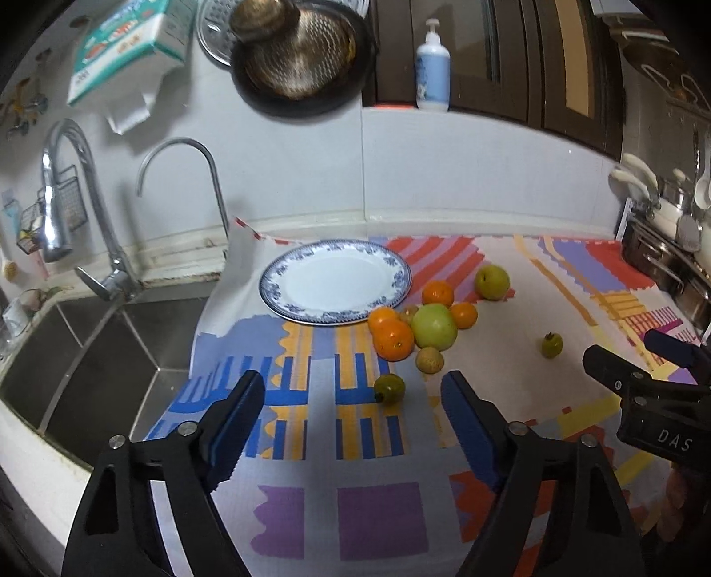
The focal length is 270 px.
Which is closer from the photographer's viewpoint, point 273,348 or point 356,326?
point 273,348

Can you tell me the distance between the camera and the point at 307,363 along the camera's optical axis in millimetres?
278

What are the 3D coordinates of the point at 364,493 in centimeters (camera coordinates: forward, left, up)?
(16.8, -0.9, -14.4)

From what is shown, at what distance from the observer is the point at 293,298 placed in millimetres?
363

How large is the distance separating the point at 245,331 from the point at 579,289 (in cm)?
53.7

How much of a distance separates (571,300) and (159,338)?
30.36 inches

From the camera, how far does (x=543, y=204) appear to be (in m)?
0.460

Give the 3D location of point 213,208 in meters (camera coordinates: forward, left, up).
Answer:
(0.448, 0.261, 0.176)

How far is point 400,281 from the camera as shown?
37.3 cm

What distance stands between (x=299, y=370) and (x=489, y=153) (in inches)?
18.83

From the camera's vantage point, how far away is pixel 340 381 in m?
0.258

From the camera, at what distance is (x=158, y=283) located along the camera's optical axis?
1.486 ft

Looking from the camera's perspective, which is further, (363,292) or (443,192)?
(443,192)

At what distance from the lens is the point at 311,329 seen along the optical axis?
31.8 centimetres

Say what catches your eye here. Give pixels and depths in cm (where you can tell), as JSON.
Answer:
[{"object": "small green fruit", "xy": [389, 387], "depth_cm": 22.6}, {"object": "cloth", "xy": [378, 519], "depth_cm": 15.0}, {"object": "pan", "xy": [302, 58]}]

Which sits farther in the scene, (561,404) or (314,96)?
(314,96)

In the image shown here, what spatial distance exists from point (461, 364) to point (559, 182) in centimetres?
49.5

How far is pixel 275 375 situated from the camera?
265 millimetres
